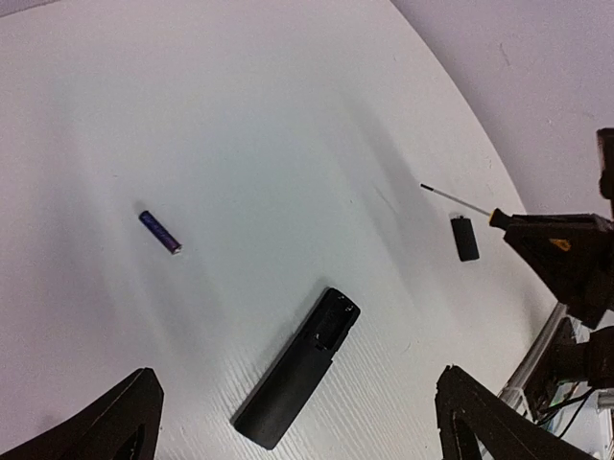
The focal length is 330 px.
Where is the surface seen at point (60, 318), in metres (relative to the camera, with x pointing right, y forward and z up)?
(-0.184, 0.200, -0.073)

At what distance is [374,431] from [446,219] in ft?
0.875

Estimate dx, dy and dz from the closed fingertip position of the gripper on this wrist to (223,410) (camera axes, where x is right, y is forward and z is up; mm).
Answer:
(-59, 132, -95)

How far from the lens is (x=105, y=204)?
0.795ft

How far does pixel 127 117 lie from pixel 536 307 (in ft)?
2.037

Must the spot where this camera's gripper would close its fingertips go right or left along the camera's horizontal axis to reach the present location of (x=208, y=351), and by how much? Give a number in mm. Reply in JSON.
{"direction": "left", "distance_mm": 70}

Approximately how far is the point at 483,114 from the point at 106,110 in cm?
60.1

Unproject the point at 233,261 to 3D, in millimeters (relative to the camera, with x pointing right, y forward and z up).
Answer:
(-55, 271, -31)

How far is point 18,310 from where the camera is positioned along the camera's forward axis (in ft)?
0.610

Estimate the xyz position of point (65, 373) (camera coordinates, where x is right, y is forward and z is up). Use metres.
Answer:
(-0.177, 0.187, -0.114)

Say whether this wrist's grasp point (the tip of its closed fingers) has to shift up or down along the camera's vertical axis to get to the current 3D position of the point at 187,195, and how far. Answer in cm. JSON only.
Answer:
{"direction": "up", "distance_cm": 7.8}

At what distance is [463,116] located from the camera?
1.640 feet

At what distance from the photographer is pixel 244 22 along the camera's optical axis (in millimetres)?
375

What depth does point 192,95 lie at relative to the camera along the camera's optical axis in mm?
308

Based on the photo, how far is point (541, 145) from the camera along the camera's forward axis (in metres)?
0.461

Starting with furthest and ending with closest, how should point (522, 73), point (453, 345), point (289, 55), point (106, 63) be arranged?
1. point (522, 73)
2. point (289, 55)
3. point (453, 345)
4. point (106, 63)

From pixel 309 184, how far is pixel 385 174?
0.338 ft

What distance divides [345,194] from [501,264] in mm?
271

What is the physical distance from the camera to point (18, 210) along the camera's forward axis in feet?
0.682

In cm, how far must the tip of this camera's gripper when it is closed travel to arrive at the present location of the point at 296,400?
17.0

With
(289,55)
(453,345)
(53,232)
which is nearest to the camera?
(53,232)

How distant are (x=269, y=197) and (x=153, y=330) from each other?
0.511 feet

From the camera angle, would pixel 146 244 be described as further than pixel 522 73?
No

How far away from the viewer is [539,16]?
0.371 metres

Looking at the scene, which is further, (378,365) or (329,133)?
(329,133)

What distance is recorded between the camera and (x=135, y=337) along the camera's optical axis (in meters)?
0.220
